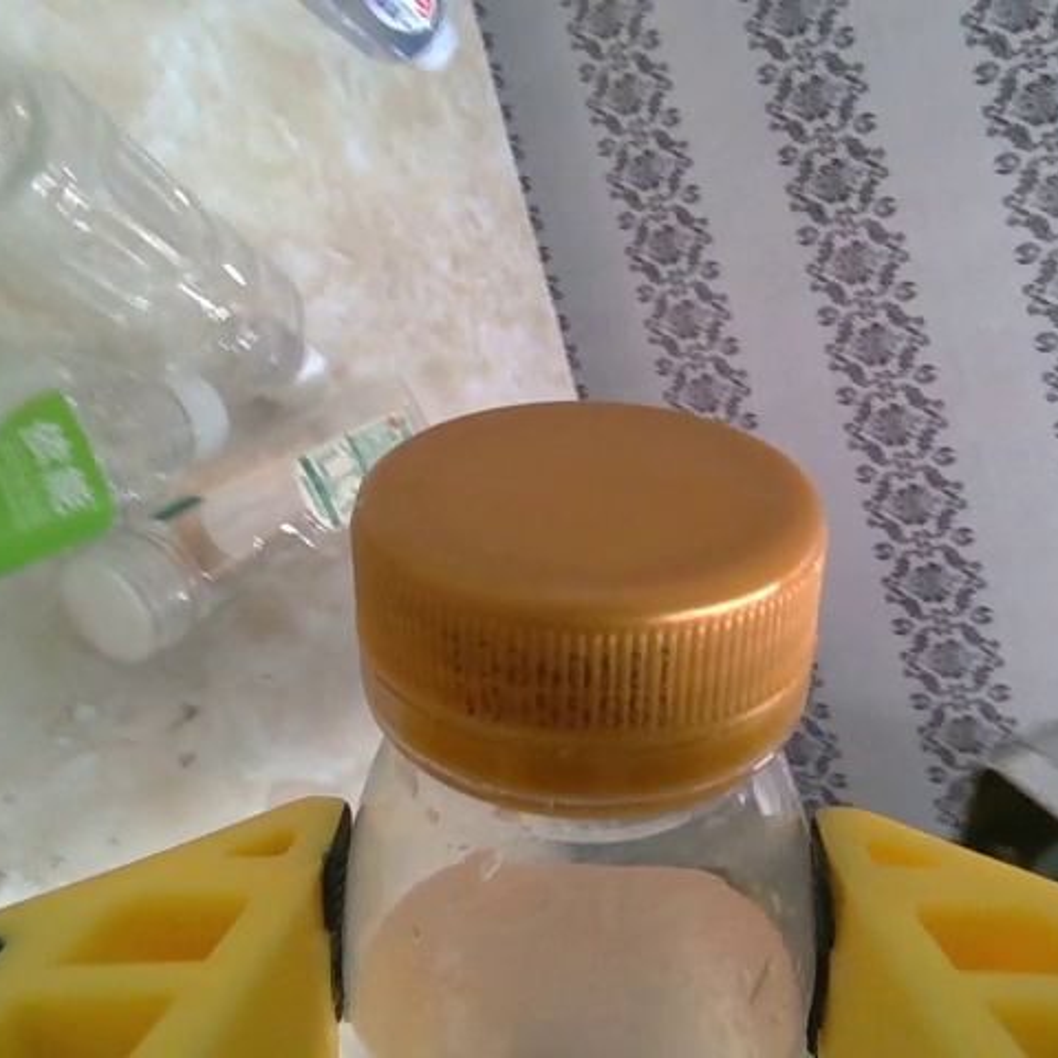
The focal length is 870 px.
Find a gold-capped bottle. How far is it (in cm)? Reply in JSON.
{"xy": [591, 578], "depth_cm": 6.3}
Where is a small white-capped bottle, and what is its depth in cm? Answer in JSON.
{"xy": [150, 583], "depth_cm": 27.2}
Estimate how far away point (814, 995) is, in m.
0.084
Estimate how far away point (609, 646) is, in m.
0.061
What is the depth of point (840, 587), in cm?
66.6
